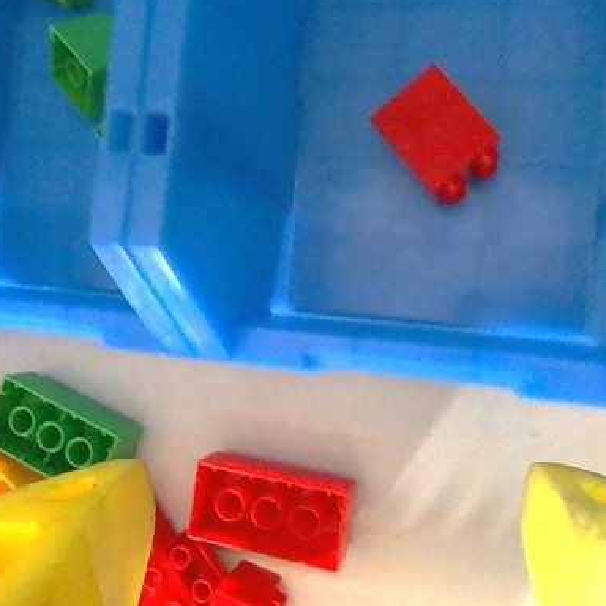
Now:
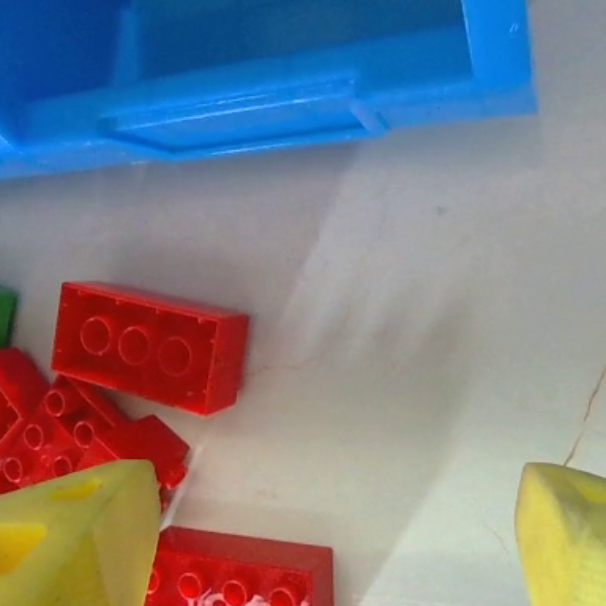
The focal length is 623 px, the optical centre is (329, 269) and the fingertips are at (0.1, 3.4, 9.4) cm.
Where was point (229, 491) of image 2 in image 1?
out of view
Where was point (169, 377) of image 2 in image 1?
[297, 540]
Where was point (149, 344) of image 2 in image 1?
[280, 513]
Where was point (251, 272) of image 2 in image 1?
[367, 452]
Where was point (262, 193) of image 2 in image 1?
[384, 390]
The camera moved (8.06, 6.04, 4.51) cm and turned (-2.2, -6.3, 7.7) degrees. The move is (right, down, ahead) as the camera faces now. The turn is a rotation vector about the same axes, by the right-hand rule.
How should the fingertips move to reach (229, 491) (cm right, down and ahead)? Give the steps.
Same point in image 1: out of view, so can't triangulate
Estimated depth ≈ 21.6 cm
Right of the camera = (x - centre x) * depth / focal length = (229 - 329) * 21.6 / 623 = -3.5 cm
Down from the camera = (y - centre y) * depth / focal length = (491 - 269) * 21.6 / 623 = 7.7 cm
Offset = (right, down, depth) - fingertips = (-3.5, 7.7, 21.6) - (0.1, 3.4, 9.4) = (-3.6, 4.3, 12.2) cm
Is that point where the fingertips would close? no
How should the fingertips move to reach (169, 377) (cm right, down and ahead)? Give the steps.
Same point in image 1: (297, 540)
Lens distortion: small
With the camera's turn undone = (297, 540) rotated by (2.2, 6.3, -7.7) degrees = (400, 510)
Disparity in x = 400 - 169 = 231 px
Pixels from centre = 400 - 329 = 71 px
Depth = (focal length * move right - pixels from centre * move ahead) / disparity = (623 * 8.06 - 71 * 4.51) / 231 = (5021.38 - 320.21) / 231 = 4701.17 / 231 = 20.4 cm
Right of the camera = (x - centre x) * depth / focal length = (169 - 329) * 20.4 / 623 = -5.2 cm
Down from the camera = (y - centre y) * depth / focal length = (377 - 269) * 20.4 / 623 = 3.5 cm
Offset = (right, down, depth) - fingertips = (-5.2, 3.5, 20.4) - (0.1, 3.4, 9.4) = (-5.3, 0.1, 11.0) cm
Is that point where the fingertips would close? no
